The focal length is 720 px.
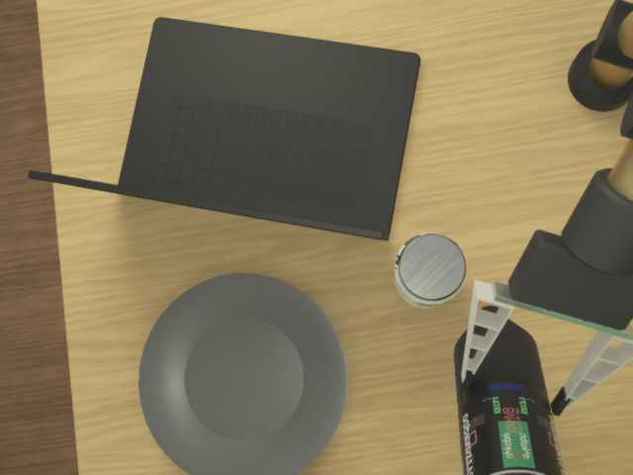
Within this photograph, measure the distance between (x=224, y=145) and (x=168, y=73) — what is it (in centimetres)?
12.3

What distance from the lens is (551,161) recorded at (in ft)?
2.864

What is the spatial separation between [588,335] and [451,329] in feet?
0.520

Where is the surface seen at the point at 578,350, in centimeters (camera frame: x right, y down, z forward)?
(30.6, 13.2, 84.2)

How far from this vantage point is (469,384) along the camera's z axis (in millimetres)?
688

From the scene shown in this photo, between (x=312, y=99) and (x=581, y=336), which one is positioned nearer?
(x=581, y=336)

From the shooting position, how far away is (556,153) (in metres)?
0.873

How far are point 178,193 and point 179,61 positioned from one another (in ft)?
0.564

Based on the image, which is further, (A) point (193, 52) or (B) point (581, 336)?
(A) point (193, 52)

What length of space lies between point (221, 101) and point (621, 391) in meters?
0.594

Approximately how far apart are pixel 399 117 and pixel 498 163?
13.4 cm

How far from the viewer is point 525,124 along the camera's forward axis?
2.893ft

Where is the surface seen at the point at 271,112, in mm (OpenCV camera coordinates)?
(-56, -157, 904)

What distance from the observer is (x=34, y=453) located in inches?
69.05

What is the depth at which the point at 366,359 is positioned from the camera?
866 mm

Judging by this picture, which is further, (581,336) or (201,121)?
(201,121)

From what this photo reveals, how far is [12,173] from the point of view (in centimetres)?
185.3

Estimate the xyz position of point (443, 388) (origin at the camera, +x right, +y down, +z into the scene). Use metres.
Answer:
(0.150, 0.178, 0.852)

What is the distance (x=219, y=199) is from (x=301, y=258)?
0.126 m

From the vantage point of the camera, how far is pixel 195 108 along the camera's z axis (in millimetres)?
916

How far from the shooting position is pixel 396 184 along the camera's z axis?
87.7 cm
